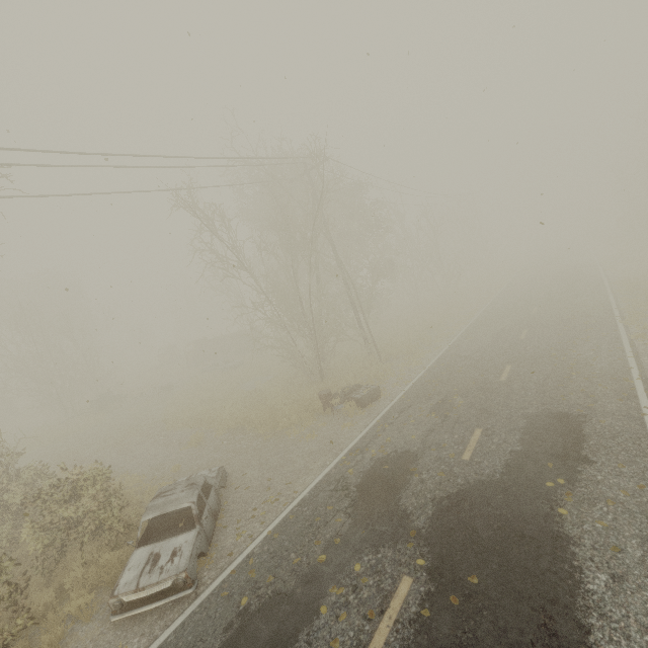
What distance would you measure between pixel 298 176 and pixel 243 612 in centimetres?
1906

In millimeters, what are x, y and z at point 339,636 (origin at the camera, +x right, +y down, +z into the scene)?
(242, 4824, 5004)

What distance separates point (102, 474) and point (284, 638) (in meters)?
7.04

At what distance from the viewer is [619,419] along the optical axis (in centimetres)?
827

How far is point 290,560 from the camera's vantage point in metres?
6.71

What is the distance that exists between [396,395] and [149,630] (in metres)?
10.3

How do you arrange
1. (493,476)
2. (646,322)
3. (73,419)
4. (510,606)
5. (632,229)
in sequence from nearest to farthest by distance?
(510,606), (493,476), (646,322), (73,419), (632,229)

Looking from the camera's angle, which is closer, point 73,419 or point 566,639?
point 566,639

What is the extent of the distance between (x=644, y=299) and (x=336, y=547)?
21.0 m

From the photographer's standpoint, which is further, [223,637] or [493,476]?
[493,476]

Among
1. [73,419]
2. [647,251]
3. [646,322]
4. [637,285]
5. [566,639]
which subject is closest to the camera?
[566,639]

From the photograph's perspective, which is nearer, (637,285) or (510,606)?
(510,606)

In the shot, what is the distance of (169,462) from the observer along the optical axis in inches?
548

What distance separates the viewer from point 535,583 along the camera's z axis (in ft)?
16.5

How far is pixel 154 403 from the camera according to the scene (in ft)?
81.8

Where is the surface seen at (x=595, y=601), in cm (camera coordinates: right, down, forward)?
(386, 395, 461)

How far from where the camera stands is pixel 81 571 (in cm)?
793

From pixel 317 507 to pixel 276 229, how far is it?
44.1 ft

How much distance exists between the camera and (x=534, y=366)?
40.8 feet
